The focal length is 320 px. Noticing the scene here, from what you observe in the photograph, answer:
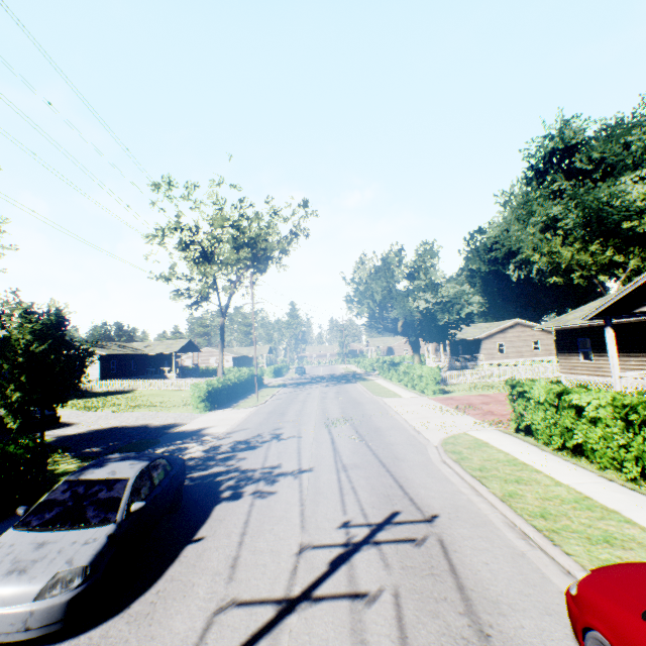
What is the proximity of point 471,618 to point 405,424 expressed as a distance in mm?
11449

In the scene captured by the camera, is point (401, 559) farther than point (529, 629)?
Yes

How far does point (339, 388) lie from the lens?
1336 inches

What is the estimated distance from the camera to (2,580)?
4.46 meters

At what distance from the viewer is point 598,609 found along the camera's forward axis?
11.0 ft

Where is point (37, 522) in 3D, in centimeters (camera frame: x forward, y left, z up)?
(553, 488, -341)

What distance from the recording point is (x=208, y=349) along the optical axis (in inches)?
2667

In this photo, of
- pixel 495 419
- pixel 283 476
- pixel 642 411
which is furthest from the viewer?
pixel 495 419

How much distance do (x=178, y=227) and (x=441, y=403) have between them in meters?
28.8

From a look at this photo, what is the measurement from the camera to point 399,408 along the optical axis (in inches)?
784

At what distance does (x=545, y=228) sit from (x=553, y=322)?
3934cm

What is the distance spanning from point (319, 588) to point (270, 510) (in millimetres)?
3052

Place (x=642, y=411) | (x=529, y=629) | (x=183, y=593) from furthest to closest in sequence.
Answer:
(x=642, y=411)
(x=183, y=593)
(x=529, y=629)

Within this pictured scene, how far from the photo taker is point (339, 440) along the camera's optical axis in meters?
13.7

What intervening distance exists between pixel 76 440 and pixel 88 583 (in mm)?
14187

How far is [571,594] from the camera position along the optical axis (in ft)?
12.4

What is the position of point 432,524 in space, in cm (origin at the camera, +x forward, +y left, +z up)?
(680, -231, -424)

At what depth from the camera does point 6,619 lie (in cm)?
424

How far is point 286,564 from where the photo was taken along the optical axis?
229 inches

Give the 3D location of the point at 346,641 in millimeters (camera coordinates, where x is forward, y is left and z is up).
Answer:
(4180, -307, -4121)

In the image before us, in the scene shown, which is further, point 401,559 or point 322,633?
point 401,559

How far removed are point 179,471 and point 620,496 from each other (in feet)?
34.2

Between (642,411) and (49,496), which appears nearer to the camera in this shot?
(49,496)
